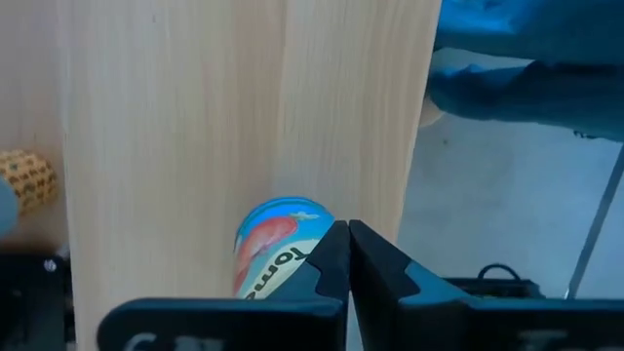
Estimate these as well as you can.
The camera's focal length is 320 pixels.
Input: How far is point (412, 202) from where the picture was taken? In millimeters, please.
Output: Approximately 1316 mm.
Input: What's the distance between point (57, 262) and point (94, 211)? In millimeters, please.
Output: They're about 182 mm apart.
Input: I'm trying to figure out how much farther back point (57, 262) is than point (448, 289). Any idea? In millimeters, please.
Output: 231 mm more distance.
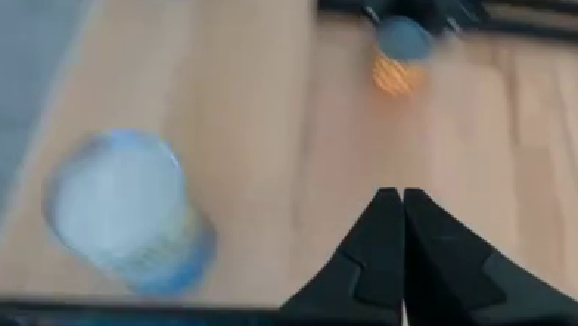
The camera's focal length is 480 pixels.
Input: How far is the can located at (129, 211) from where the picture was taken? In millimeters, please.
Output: Approximately 247 mm.
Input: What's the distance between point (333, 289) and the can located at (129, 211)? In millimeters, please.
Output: They're about 202 mm apart.
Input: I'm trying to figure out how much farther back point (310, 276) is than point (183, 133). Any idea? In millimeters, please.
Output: 101 mm more distance.
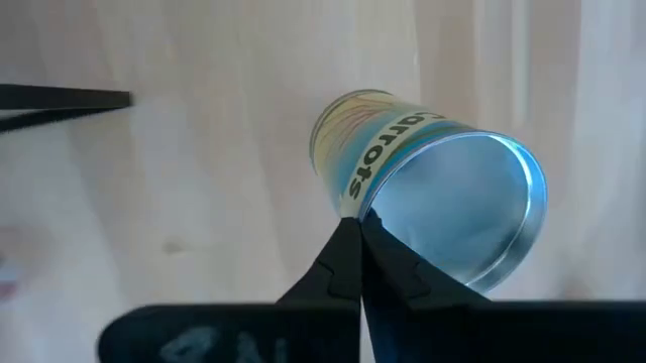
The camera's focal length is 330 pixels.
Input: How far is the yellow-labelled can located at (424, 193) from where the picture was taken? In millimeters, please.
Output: Approximately 133 mm.
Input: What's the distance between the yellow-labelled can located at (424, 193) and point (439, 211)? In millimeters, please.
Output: They're about 10 mm apart.
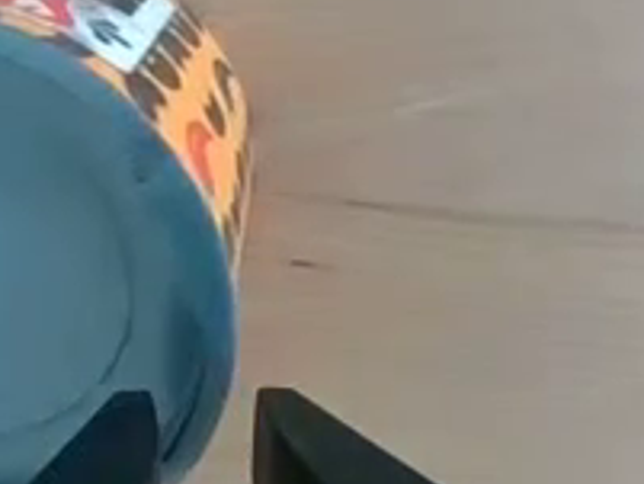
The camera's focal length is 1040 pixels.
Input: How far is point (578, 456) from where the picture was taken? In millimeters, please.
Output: Approximately 178 mm.
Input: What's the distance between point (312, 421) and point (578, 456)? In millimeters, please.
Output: They're about 92 mm apart.
